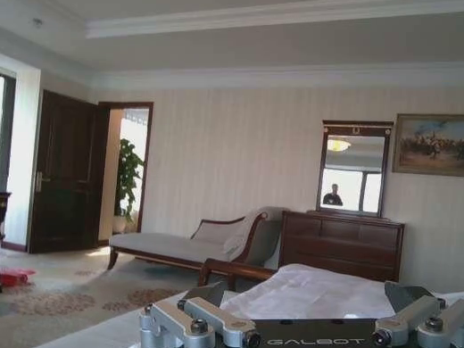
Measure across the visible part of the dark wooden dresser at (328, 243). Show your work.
Physical size: about 112.5 cm
Opposite edges: (281, 238), (401, 251)
Size in pixels = sqrt((401 - 281)^2 + (251 - 238)^2) = 121 px
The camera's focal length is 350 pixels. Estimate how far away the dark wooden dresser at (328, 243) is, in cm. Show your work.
Distance = focal length * physical size / size in pixels = 350 * 112.5 / 121 = 325.4 cm
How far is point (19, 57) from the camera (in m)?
3.862
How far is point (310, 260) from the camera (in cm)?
337.8
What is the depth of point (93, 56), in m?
4.164
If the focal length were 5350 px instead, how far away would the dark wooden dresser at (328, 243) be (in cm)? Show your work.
Distance = focal length * physical size / size in pixels = 5350 * 112.5 / 121 = 4974.2 cm
